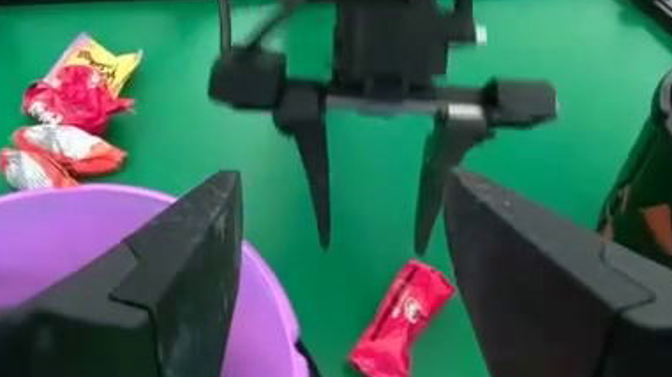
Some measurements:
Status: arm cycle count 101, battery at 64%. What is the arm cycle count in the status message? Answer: 101 cycles
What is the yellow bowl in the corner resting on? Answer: The bowl is purple, on a green surface.
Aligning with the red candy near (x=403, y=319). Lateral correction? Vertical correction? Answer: 0.056 m to the right / 0.178 m down.
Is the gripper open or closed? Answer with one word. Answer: Open
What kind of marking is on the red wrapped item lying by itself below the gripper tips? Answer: A small whitish logo
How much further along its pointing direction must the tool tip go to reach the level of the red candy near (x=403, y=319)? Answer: 0.171 m.
